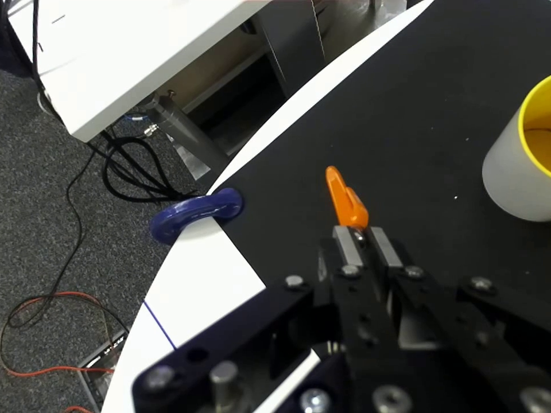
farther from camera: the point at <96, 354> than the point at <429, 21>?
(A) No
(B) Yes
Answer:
B
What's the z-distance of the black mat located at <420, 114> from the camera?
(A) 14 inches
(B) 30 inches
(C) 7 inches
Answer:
A
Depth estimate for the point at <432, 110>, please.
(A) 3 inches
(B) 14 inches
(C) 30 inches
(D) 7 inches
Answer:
B
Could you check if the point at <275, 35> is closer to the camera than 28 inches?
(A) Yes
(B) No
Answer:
A
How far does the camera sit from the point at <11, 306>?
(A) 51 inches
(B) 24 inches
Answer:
A
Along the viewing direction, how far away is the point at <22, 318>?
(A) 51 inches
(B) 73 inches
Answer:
A
